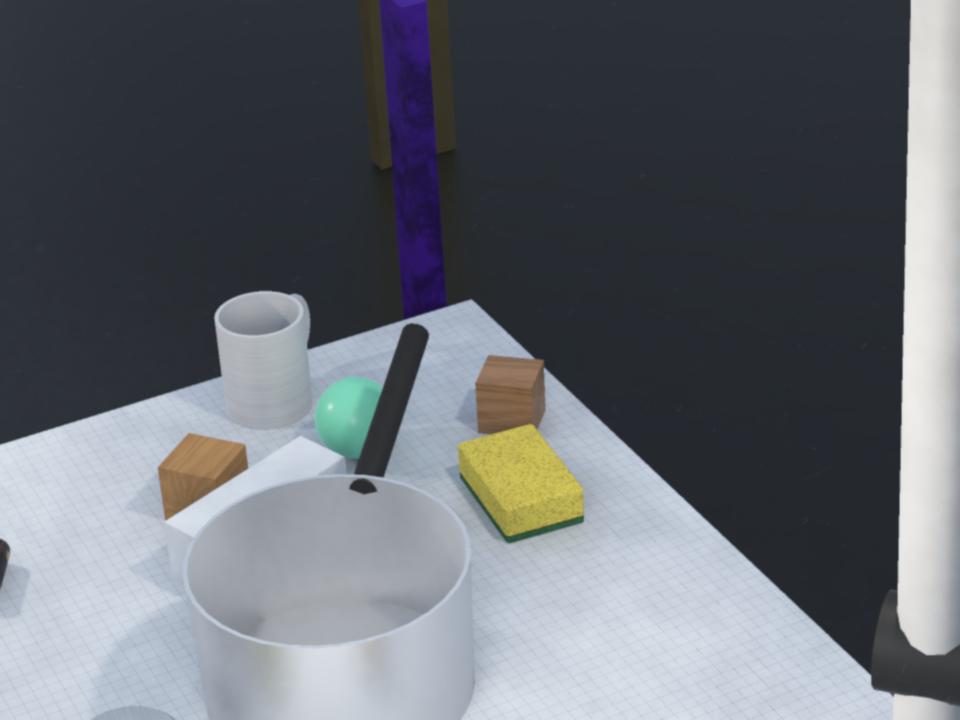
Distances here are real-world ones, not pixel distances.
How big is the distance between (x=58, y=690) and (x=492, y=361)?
0.470 metres

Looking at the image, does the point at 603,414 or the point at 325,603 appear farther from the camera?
the point at 603,414

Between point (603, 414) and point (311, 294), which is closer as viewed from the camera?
point (603, 414)

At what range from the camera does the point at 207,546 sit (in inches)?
67.37

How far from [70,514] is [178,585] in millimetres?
139

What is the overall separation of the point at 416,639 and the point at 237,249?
228.1 cm

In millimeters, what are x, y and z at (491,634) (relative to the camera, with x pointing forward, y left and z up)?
(1770, -8, -202)

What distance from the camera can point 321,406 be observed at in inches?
76.60

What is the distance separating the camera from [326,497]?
1.759 meters

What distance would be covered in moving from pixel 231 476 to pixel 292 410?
0.137m

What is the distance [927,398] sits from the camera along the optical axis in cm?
130.6

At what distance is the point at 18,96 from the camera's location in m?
4.354

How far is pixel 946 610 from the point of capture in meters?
1.401

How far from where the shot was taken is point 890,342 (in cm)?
350.5

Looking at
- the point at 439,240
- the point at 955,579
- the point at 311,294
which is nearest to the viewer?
the point at 955,579

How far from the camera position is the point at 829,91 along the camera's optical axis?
4210 mm

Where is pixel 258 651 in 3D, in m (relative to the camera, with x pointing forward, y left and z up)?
(1.597, 0.147, -0.193)
